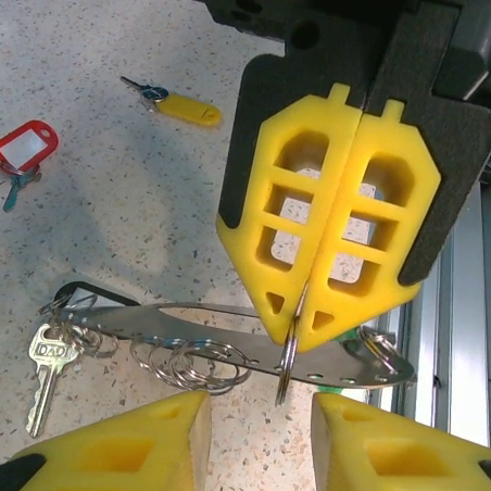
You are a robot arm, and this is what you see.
Operator: To separate the yellow-tagged key seen at x=179, y=106 from the red-tagged key seen at x=25, y=147 by inserting the gripper between them, on which side of the red-tagged key seen at x=25, y=147 does it enter in the image, right or left?
Robot: right
Operator: If I want to set a napkin beside the yellow-tagged key seen at x=179, y=106 on the side facing the red-tagged key seen at x=25, y=147, which side of the yellow-tagged key seen at x=179, y=106 is that in the image, right or left?
Robot: left
